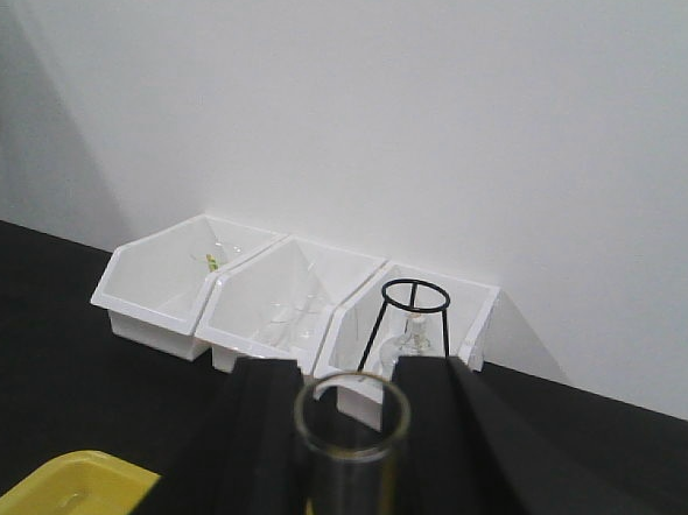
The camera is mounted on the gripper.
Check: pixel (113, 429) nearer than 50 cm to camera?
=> No.
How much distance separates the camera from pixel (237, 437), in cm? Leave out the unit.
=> 8.9
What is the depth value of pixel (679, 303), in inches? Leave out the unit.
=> 27.1
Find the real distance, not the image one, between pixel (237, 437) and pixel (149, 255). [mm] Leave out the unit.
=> 767
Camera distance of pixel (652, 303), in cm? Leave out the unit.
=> 70.0
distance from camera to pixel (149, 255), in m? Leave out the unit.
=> 0.811
